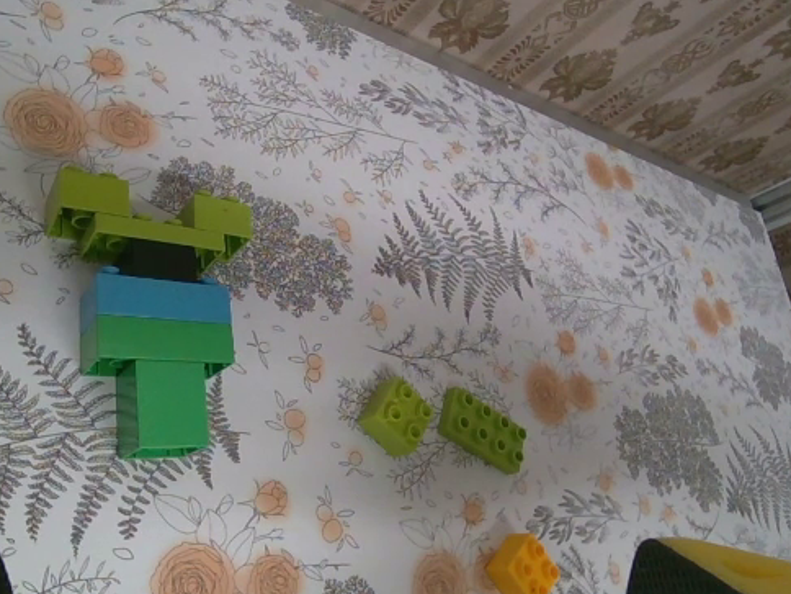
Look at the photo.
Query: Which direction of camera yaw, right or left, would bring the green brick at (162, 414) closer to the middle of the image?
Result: left
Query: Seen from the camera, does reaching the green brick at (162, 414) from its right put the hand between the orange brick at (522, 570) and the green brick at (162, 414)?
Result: yes
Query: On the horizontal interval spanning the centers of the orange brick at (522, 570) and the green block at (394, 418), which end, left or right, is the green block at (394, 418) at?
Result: left
